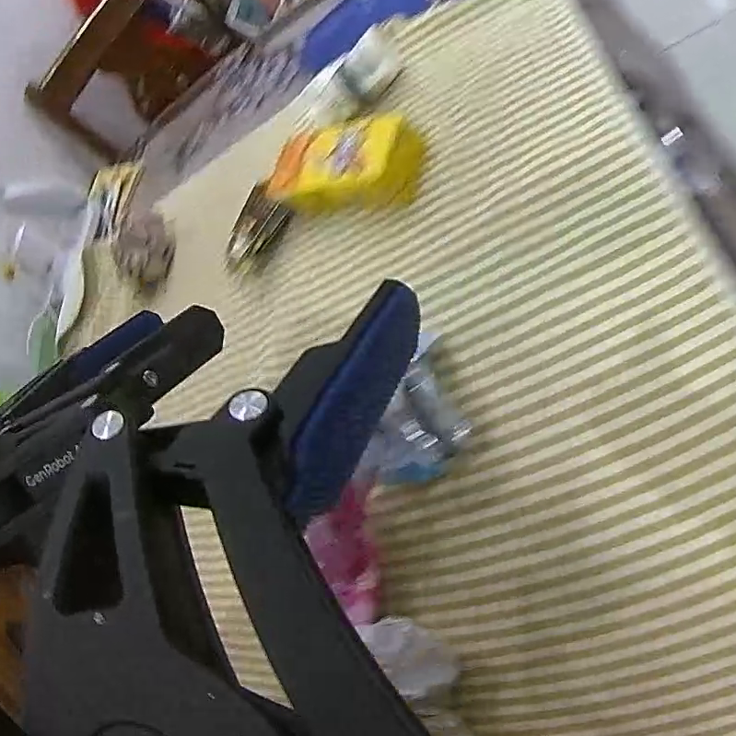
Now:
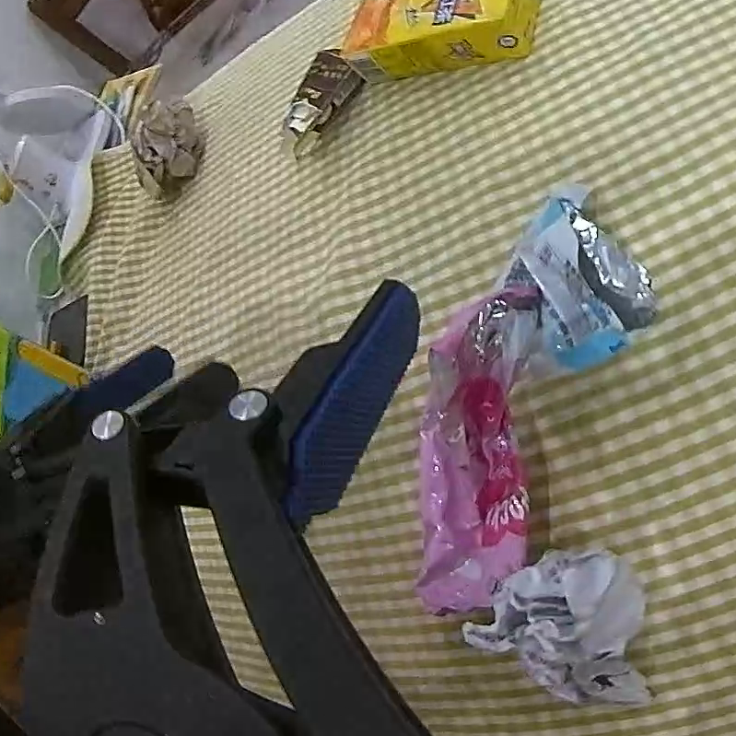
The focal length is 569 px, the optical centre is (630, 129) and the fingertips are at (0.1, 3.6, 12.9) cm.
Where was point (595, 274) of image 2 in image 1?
[421, 412]
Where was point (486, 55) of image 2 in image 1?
[378, 201]
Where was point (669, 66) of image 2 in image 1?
[523, 219]
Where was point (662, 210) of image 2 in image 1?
[500, 354]
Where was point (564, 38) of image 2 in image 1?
[443, 186]
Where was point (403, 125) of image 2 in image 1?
[317, 257]
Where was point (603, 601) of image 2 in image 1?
[399, 657]
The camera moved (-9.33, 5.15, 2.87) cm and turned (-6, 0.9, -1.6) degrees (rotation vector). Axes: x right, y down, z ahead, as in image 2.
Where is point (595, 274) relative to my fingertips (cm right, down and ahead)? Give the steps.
Same point in image 1: (421, 412)
Lens distortion: too large to triangulate
Depth by eye ≈ 21.0 cm
Right of the camera = (x − centre x) × depth ÷ focal length = (595 − 630) × 21.0 ÷ 569 = -1.3 cm
Down from the camera = (y − centre y) × depth ÷ focal length = (274 − 129) × 21.0 ÷ 569 = 5.4 cm
From the fingertips = (right, down, depth) − fingertips = (-1.3, 5.4, 21.0) − (0.1, 3.6, 12.9) = (-1.4, 1.8, 8.1) cm
Between the fingers? no
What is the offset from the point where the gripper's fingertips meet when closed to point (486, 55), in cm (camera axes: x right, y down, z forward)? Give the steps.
Same point in image 1: (378, 201)
Lens distortion: too large to triangulate
Depth by eye ≈ 33.8 cm
Right of the camera ≈ -8.8 cm
Down from the camera ≈ -4.5 cm
From the fingertips = (right, down, depth) − fingertips = (-8.8, -4.5, 33.8) − (0.1, 3.6, 12.9) = (-8.9, -8.1, 20.9) cm
Between the fingers? no
